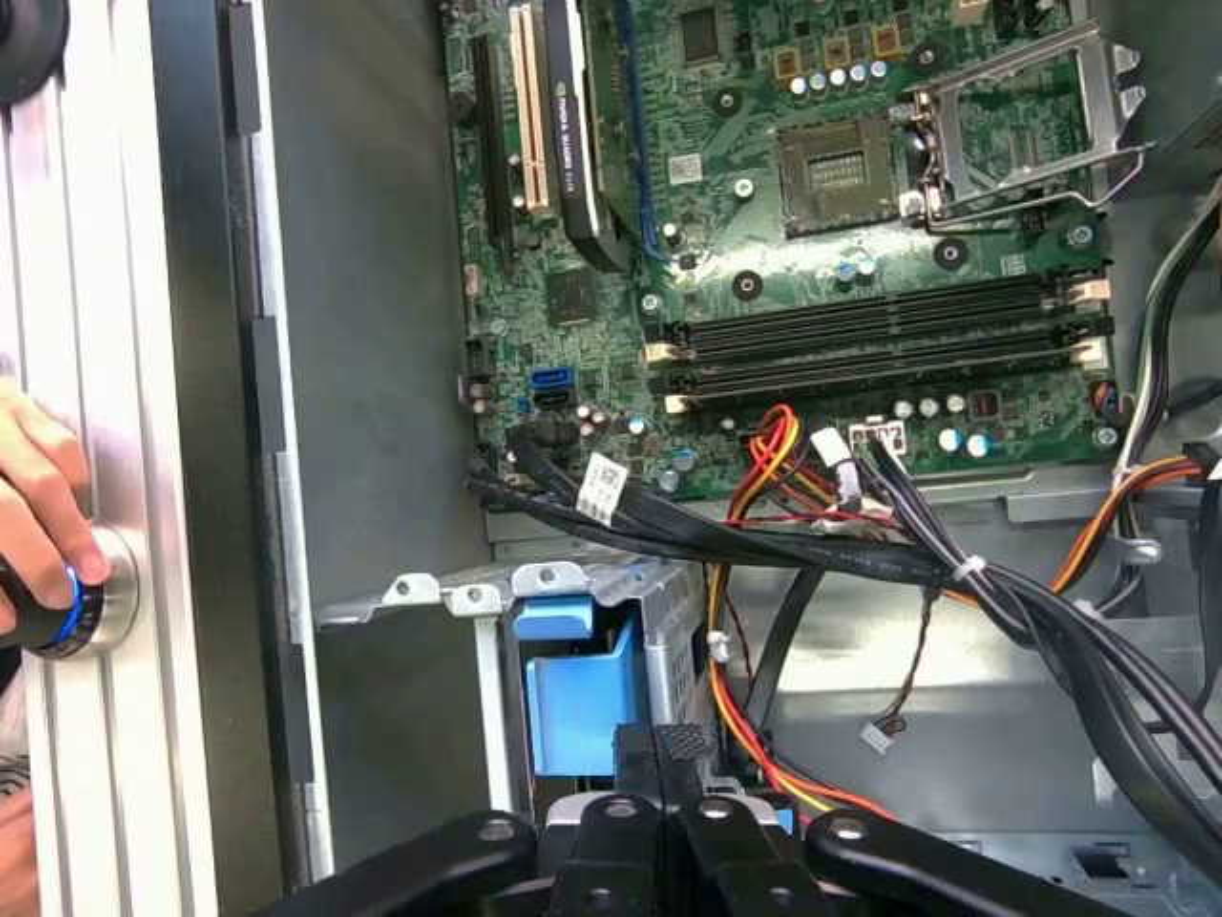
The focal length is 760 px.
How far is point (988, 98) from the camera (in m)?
0.276
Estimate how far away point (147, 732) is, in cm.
39.2
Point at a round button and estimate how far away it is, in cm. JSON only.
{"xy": [86, 602], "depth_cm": 37.2}
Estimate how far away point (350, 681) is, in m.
0.226
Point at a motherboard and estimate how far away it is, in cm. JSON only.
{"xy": [841, 191], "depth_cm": 28.8}
